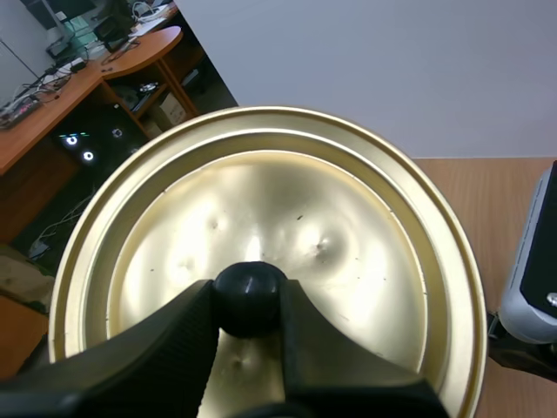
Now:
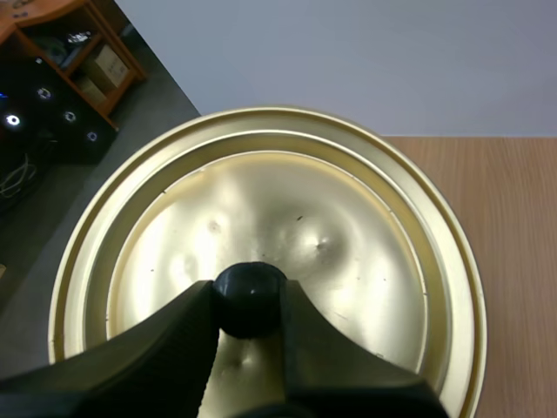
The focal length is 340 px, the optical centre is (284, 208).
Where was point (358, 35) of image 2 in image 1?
[394, 73]
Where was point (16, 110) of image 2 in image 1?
[92, 147]
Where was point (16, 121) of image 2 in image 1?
[90, 156]
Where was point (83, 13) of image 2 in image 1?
[155, 67]
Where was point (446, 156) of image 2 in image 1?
[473, 173]
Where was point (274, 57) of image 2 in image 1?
[325, 93]
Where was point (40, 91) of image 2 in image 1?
[114, 131]
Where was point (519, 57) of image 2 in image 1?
[530, 88]
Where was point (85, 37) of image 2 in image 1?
[154, 86]
